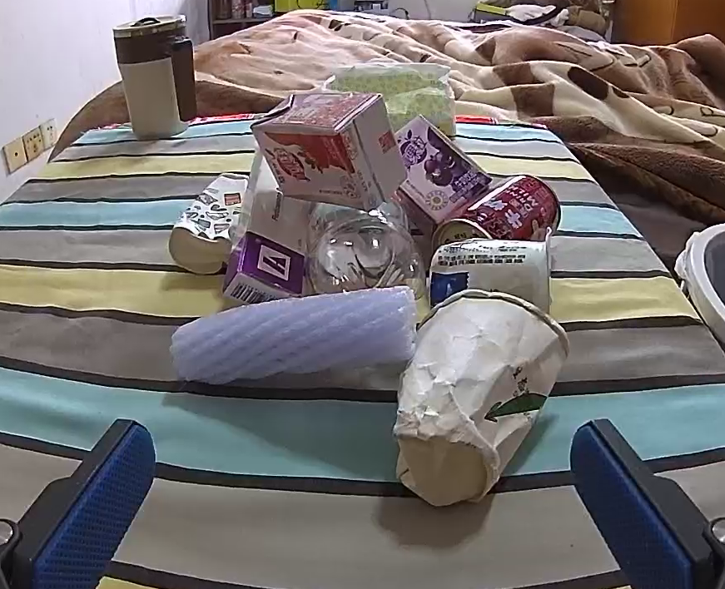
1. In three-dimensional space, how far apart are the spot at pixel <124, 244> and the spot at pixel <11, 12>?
131.4 cm
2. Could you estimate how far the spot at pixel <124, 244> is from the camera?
34.2 cm
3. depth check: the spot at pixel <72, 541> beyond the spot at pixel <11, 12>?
No
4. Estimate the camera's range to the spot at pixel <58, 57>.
130.1 cm
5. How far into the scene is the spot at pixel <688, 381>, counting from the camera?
23.4 cm
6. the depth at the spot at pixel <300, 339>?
20.9 cm
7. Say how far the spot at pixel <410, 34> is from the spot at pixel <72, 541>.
150.2 cm
